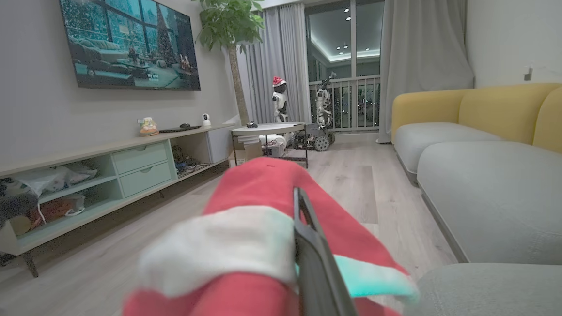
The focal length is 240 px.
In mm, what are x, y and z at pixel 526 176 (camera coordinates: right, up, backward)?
(836, -65, -786)

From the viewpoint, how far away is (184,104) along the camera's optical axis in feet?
7.964

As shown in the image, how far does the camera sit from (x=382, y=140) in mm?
3328

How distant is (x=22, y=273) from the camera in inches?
45.50

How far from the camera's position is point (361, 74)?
11.905 ft

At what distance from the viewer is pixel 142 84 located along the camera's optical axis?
6.285 ft

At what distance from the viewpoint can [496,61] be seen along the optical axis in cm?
225.3

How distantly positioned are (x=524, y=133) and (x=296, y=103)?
8.987 ft

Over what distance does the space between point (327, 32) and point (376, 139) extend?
1.808 meters

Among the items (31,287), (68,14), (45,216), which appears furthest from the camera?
(68,14)

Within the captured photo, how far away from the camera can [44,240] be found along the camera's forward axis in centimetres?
112.7

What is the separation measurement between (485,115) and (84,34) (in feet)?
9.557

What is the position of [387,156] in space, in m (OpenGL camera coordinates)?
(1.178, 0.013, -2.643)

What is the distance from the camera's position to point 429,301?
389 mm

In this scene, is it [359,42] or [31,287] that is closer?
[31,287]

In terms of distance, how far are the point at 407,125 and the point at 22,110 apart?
2.936 metres

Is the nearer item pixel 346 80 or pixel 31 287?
pixel 31 287

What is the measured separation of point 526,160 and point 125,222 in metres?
2.169

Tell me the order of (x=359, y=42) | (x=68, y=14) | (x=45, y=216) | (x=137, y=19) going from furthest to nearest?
(x=359, y=42) > (x=137, y=19) > (x=68, y=14) > (x=45, y=216)

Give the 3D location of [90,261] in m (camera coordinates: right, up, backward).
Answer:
(-0.935, -0.511, -1.199)

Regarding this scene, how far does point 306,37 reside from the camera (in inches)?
143.23

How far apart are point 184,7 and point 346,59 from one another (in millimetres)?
2319

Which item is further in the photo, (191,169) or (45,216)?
(191,169)
